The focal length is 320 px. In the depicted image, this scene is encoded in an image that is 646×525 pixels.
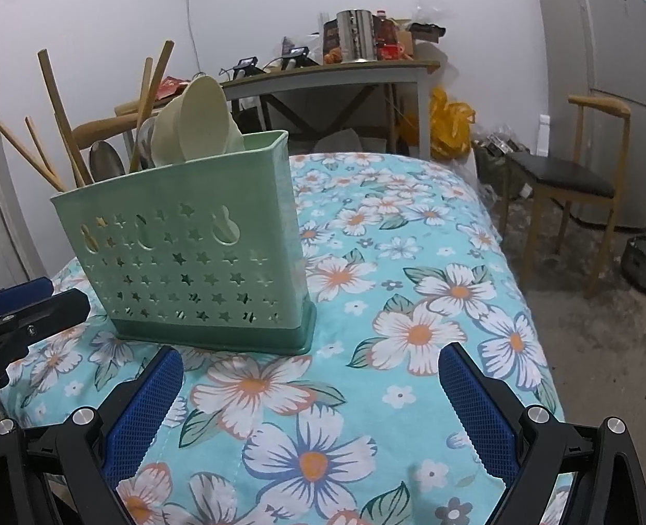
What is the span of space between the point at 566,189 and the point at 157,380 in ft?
3.38

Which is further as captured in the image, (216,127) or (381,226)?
(381,226)

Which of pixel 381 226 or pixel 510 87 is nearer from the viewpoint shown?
pixel 381 226

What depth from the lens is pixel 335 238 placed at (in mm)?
344

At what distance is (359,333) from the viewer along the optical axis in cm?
21.6

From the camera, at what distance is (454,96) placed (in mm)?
1701

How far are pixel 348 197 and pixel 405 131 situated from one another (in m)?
1.35

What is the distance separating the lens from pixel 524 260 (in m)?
0.90

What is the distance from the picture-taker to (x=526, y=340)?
0.19 metres

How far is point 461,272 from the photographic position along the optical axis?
0.851 feet

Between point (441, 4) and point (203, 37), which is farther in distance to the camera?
point (203, 37)

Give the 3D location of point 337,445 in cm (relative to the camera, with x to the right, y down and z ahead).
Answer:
(0.8, 9.5, 14.7)

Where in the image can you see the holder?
(195,242)

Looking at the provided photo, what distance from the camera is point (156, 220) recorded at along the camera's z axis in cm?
16.9

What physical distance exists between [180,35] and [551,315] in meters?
2.79

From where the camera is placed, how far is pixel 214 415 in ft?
0.55

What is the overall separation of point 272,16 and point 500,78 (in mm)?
1566

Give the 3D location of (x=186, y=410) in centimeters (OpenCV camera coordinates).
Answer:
(-8.3, 9.2, 16.8)
